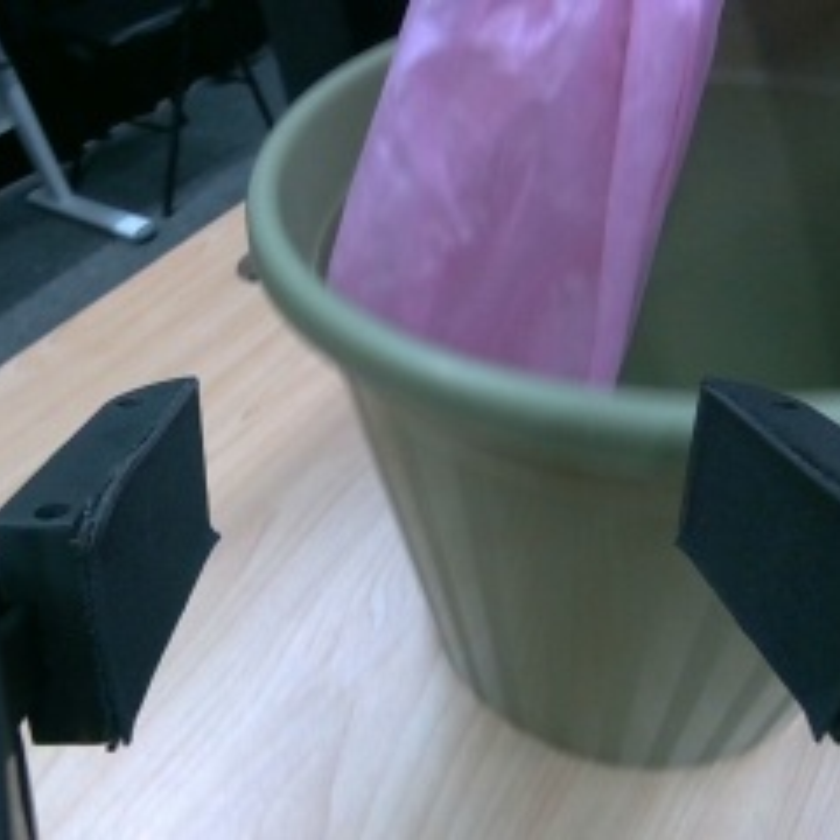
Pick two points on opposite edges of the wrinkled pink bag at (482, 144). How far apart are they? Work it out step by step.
Actual size ≈ 7.9 cm
Edge pixels: (376, 113), (668, 199)
Size in the image = √((668 - 376)² + (199 - 113)²) = 304 px
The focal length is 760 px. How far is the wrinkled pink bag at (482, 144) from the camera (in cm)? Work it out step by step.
Depth = focal length · actual size / size in the image = 760 · 7.9 / 304 = 19.8 cm
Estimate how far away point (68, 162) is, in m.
2.21
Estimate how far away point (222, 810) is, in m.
0.28
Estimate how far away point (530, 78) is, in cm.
18.9
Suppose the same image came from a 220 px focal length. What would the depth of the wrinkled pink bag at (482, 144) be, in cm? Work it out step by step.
Depth = focal length · actual size / size in the image = 220 · 7.9 / 304 = 5.7 cm
